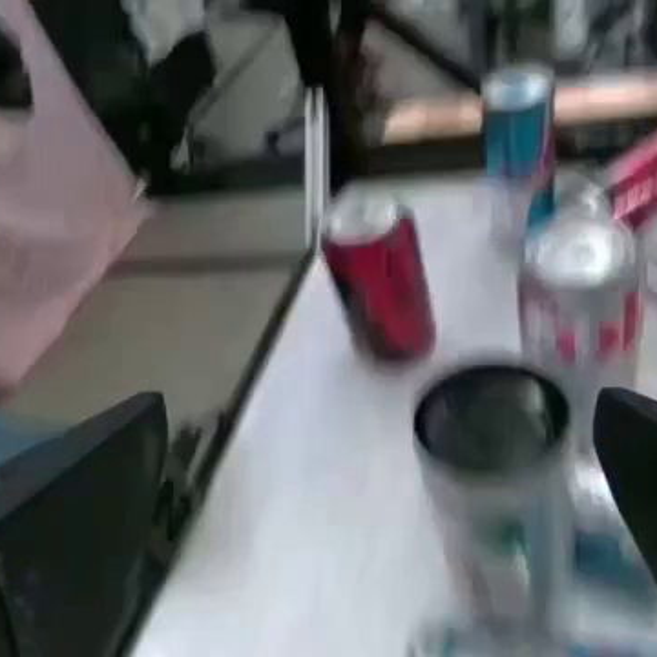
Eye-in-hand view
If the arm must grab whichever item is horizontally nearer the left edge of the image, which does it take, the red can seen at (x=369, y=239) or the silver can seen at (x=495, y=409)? the red can
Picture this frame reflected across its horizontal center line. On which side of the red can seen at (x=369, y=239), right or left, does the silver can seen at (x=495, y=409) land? right
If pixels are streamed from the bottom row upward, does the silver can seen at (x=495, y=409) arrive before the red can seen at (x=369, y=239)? yes
